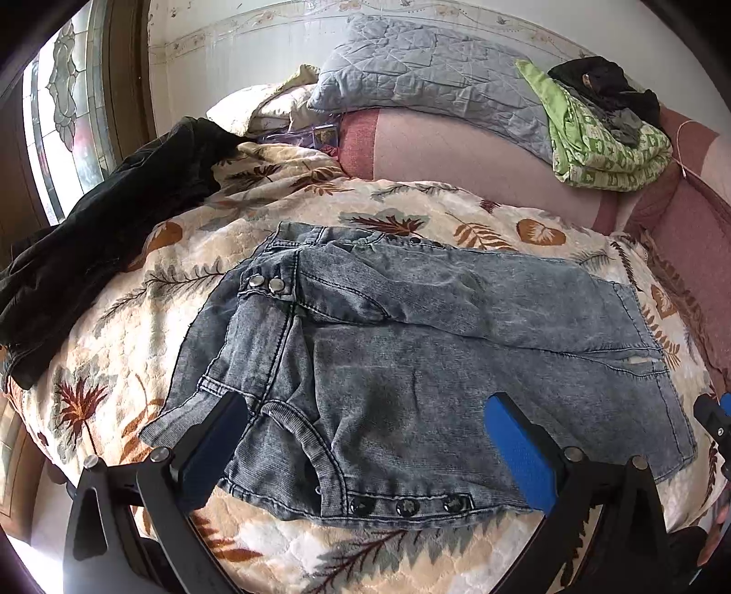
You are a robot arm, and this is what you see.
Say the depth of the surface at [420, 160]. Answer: That's 569 mm.
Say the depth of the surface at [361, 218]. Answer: That's 440 mm.
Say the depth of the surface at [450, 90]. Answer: That's 446 mm.
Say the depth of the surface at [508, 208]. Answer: That's 551 mm.
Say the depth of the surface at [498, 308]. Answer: That's 288 mm.
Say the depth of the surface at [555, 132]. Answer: That's 424 mm.
